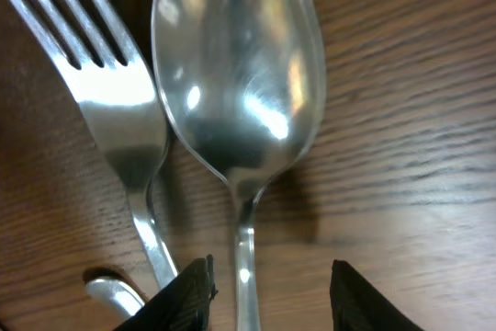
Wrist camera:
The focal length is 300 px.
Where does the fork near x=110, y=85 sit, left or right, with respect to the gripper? Left.
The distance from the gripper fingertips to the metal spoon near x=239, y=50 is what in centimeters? Approx. 6.7 centimetres.
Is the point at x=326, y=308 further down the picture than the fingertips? Yes.
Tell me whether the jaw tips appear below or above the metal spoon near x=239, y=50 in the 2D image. Below.
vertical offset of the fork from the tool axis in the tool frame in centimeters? Up: 5.6 centimetres.
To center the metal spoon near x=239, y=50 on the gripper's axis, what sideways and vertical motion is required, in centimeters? Left: 0.7 centimetres, up: 6.6 centimetres.
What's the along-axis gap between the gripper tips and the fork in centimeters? Approx. 1.6 centimetres.
